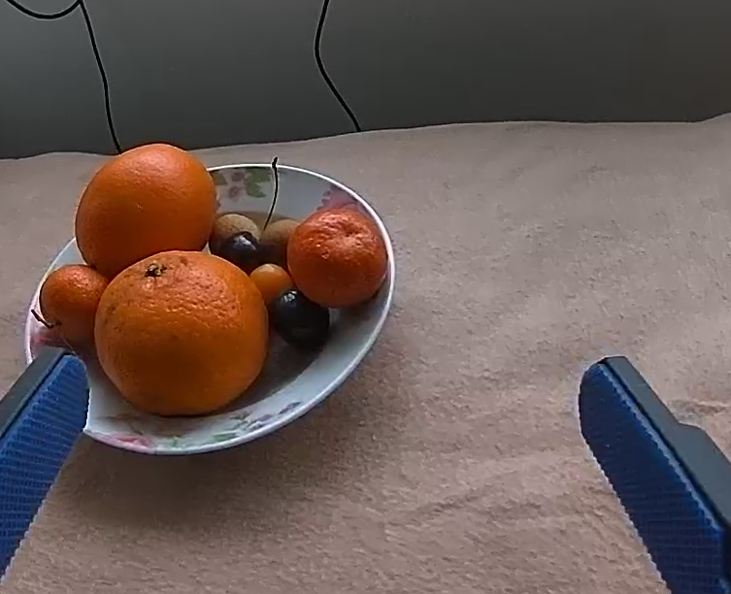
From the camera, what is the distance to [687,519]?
0.073 m

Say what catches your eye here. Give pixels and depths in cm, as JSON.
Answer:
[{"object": "bowl", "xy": [355, 343], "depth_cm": 23.5}, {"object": "small mandarin", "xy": [71, 301], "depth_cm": 24.1}]

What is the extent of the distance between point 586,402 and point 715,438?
146mm

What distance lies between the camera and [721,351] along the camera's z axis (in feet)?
0.782

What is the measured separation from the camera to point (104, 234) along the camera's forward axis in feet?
0.827

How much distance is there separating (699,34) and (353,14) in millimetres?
321

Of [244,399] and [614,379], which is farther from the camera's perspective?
[244,399]

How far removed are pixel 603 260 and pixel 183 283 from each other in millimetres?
202

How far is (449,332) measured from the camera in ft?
0.888

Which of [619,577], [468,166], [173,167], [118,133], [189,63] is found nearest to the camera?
[619,577]

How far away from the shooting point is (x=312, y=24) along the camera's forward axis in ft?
1.524

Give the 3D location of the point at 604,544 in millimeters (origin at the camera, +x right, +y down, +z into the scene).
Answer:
(84, 91, 189)

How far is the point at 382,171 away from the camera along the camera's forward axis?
1.184ft

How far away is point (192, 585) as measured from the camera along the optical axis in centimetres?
19.5

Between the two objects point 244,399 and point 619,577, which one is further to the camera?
point 244,399

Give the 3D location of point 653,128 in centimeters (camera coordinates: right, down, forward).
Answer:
(19.9, -10.7, 36.3)

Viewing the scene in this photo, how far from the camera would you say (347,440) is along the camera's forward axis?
0.239 metres
